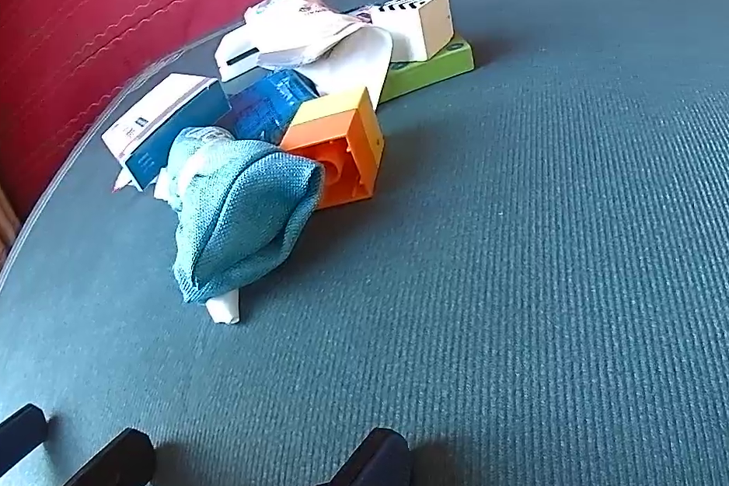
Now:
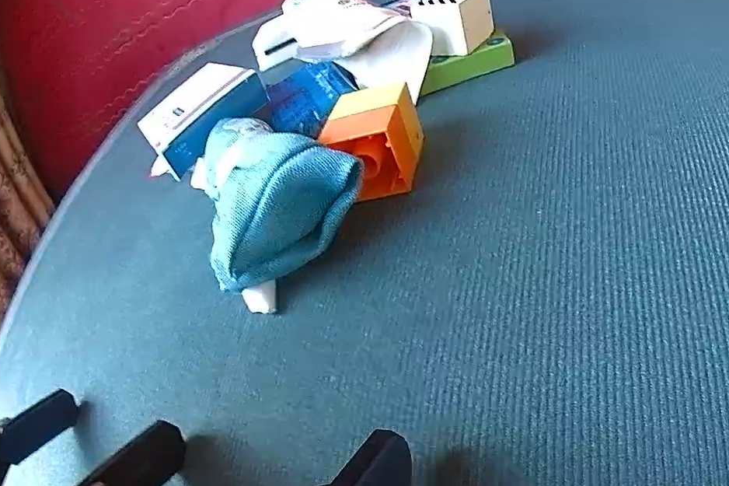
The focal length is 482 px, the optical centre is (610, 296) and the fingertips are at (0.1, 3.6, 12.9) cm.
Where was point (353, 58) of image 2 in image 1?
[314, 65]
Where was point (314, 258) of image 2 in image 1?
[276, 266]
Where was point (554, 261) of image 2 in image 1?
[516, 262]
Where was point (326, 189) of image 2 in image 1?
[287, 195]
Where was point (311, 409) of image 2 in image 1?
[277, 419]
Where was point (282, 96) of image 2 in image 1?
[244, 104]
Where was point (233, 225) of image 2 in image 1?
[195, 234]
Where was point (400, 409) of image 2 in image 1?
[366, 415]
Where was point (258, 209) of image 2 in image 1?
[220, 217]
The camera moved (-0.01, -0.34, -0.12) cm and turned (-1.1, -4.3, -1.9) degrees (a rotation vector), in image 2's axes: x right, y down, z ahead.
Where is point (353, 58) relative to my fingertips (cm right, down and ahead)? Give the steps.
Match in image 1: (314, 65)
Lens distortion: too large to triangulate
Depth by eye ≈ 20.4 cm
Right of the camera ≈ -13.5 cm
Down from the camera ≈ -12.5 cm
Offset = (right, down, depth) - fingertips = (-13.5, -12.5, 20.4) - (0.1, 3.6, 12.9) = (-13.6, -16.1, 7.5) cm
Would the fingertips close on that exact spot? no
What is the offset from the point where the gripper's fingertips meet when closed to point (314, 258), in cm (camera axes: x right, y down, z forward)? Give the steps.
Match in image 1: (276, 266)
Lens distortion: too large to triangulate
Depth by eye ≈ 15.5 cm
Right of the camera ≈ -11.1 cm
Down from the camera ≈ -1.4 cm
Offset = (right, down, depth) - fingertips = (-11.1, -1.4, 15.5) - (0.1, 3.6, 12.9) = (-11.2, -5.0, 2.6) cm
Would the fingertips close on that exact spot? no
